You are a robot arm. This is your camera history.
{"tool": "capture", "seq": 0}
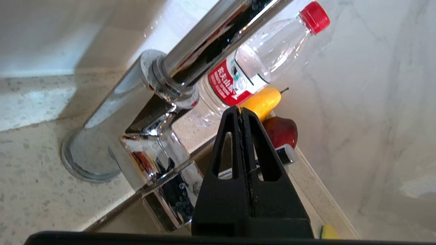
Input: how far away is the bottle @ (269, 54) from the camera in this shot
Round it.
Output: Depth: 25 cm.
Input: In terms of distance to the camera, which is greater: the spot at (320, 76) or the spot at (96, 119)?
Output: The spot at (320, 76) is further.
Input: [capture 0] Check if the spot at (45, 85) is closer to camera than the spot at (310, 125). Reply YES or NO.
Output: YES
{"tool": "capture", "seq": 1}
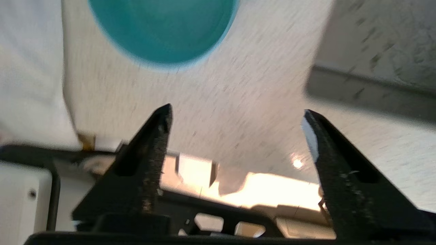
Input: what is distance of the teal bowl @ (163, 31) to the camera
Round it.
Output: I'd estimate 23 cm.
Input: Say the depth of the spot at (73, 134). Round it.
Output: That's 28 cm.
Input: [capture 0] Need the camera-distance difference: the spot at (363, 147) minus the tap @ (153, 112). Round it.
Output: 29 cm farther.
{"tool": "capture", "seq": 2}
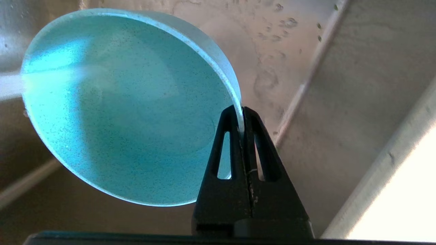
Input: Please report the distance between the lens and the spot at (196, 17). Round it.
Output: I'd estimate 35 cm.
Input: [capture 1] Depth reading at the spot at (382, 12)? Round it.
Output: Close to 21 cm.
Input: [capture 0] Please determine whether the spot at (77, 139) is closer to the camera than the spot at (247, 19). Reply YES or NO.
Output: NO
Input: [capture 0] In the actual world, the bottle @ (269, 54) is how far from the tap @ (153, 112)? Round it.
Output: 17 cm or so.
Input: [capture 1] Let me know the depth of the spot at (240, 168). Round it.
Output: That's 27 cm.
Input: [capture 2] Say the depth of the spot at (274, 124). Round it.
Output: I'd say 39 cm.
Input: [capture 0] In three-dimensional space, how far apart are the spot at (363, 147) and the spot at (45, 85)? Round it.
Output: It's about 49 cm.
